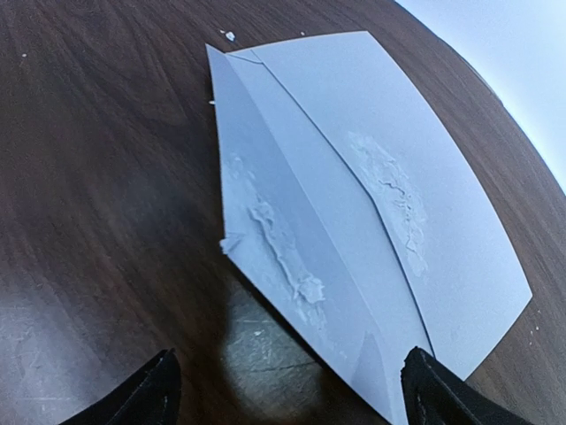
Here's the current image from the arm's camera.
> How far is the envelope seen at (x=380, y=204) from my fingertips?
approximately 9.0 cm
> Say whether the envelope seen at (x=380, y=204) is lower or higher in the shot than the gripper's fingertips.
higher
